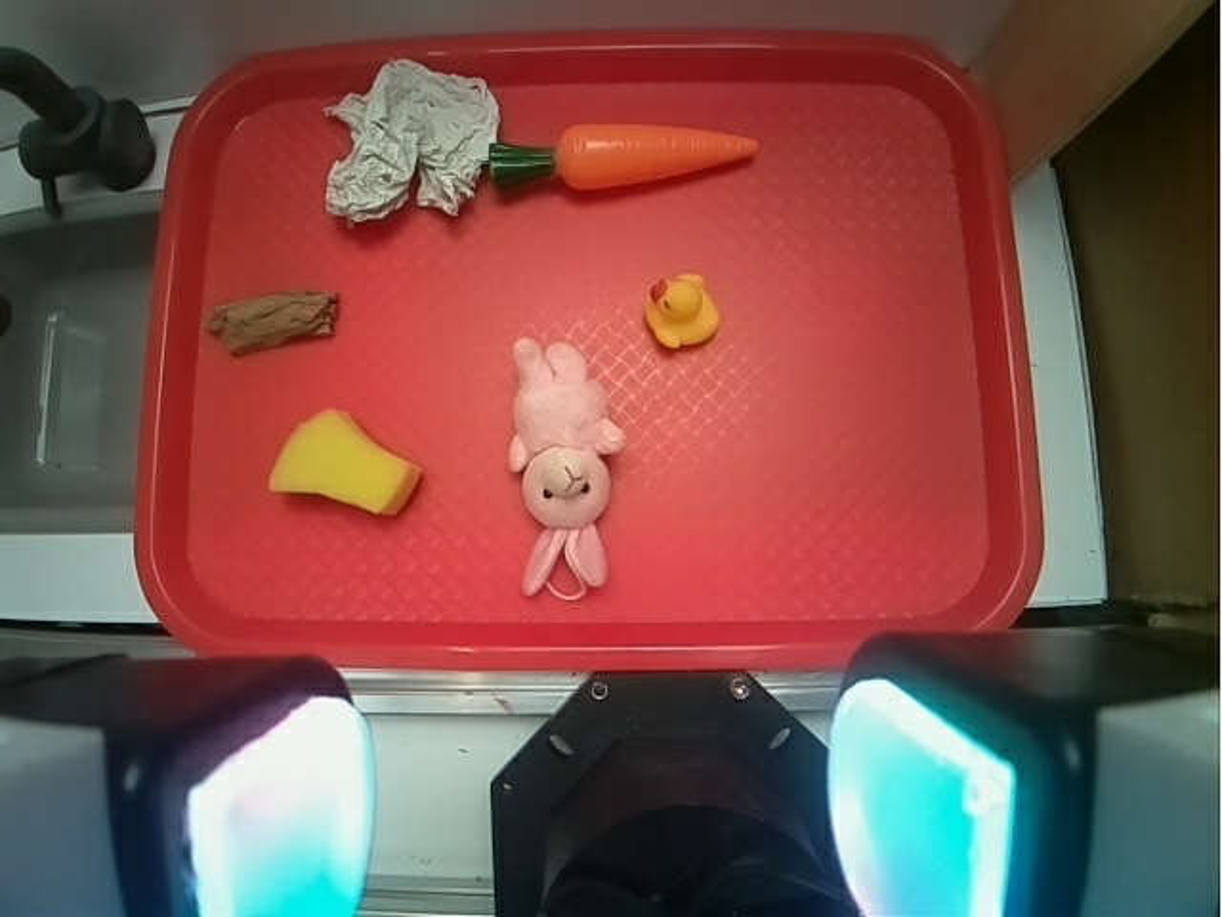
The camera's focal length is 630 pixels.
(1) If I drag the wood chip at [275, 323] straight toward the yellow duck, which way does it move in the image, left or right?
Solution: right
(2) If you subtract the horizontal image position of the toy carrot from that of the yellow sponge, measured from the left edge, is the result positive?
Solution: no
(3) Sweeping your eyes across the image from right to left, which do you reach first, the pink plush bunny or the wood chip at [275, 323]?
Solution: the pink plush bunny
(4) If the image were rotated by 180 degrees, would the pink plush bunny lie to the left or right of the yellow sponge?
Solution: left
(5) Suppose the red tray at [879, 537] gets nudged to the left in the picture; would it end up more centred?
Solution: yes
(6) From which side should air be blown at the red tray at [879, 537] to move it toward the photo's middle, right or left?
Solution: right
